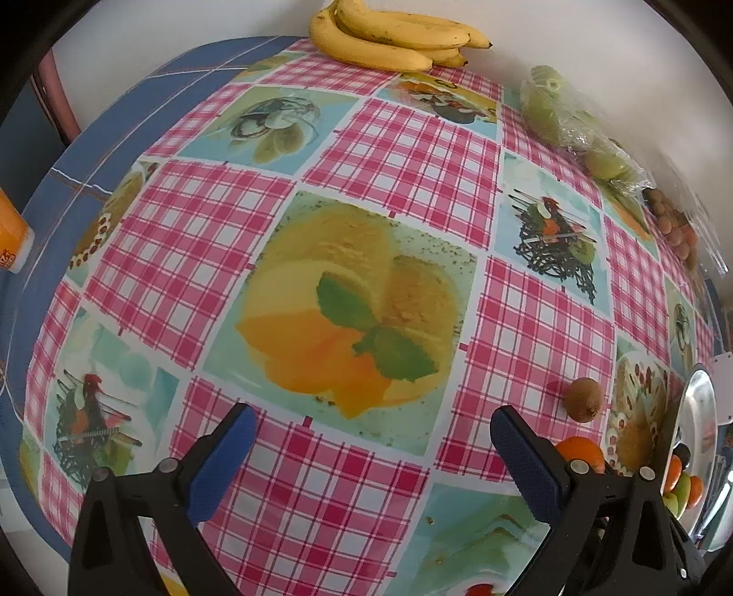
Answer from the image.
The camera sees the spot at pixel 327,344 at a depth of 13.0 cm.
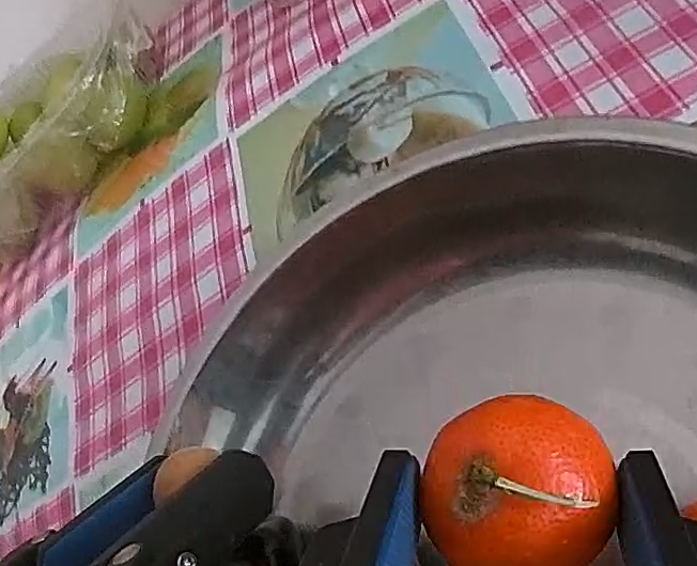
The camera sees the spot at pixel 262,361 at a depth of 20.4 cm.
